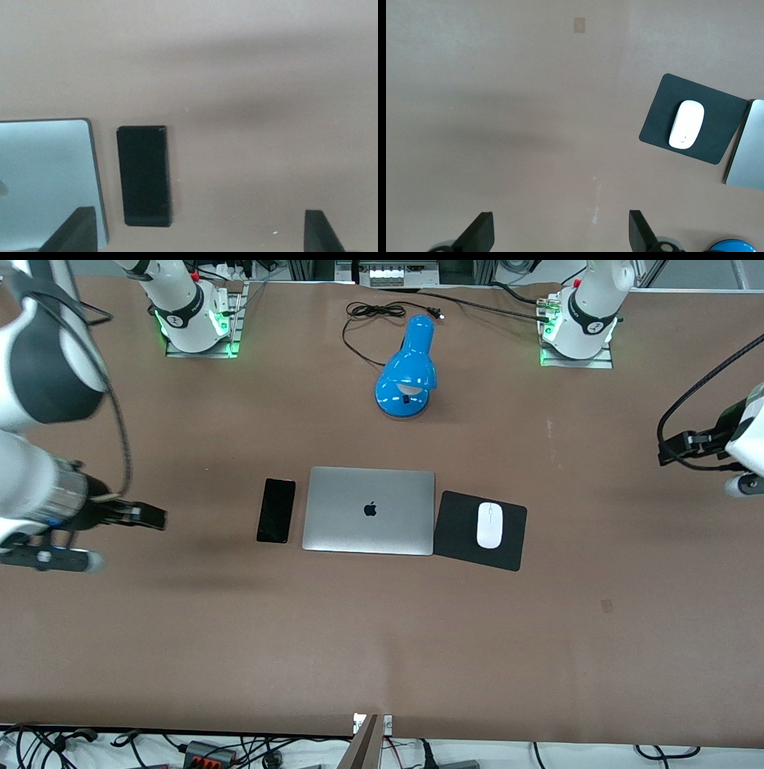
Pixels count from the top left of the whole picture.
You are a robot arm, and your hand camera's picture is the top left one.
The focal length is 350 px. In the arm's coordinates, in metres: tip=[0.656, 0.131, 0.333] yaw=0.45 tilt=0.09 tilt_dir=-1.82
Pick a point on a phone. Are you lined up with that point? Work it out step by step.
Phone: at (143, 176)
Spot straight below the gripper: (232, 86)
Gap right in the image ≈ -0.131 m
Gap up in the image ≈ -0.132 m
Image right, in the arm's axes = (cos(yaw), sin(yaw)) = (cos(0.45), sin(0.45)) = (0.900, 0.435)
Image up, in the arm's axes = (-sin(yaw), cos(yaw)) = (-0.435, 0.900)
Move = gap right · image right + gap up · image up = -0.131 · (0.900, 0.435) + (-0.132) · (-0.435, 0.900) = (-0.060, -0.176) m
Target = tip + move = (0.656, 0.131) + (-0.060, -0.176) = (0.596, -0.045) m
Length of the move = √((-0.060)² + (-0.176)²) = 0.186 m
Lined up (within 0.02 m)? 0.186 ≥ 0.02, so no
